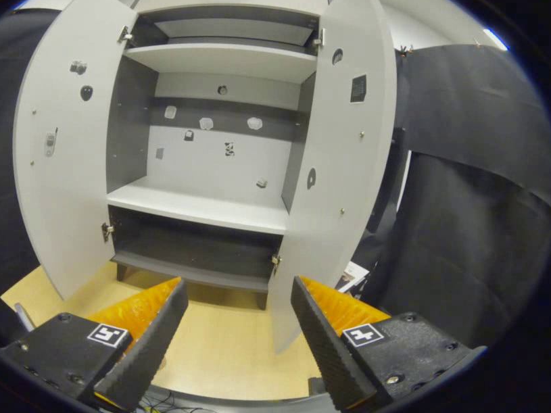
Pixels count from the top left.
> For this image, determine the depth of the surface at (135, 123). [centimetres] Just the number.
50.0
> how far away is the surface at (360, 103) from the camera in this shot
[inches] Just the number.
8.7
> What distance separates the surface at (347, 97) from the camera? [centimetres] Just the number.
25.5
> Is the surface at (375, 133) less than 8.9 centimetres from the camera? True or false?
False.
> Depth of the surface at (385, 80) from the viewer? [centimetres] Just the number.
16.4
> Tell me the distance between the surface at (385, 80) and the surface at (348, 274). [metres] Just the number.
0.723
